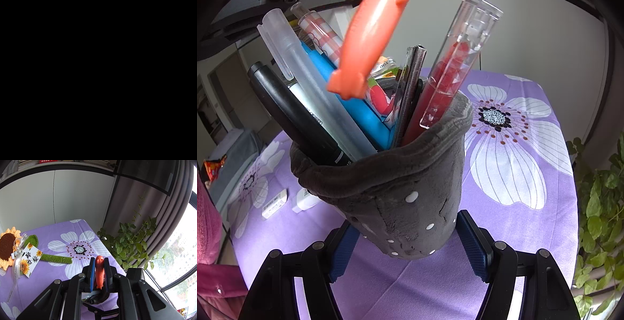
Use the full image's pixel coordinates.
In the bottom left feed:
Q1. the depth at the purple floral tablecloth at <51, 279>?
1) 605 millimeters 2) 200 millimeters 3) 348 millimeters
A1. 2) 200 millimeters

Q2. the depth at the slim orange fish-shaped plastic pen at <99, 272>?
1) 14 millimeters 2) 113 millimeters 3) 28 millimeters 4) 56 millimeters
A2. 2) 113 millimeters

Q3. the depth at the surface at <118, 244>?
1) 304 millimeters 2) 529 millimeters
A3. 2) 529 millimeters

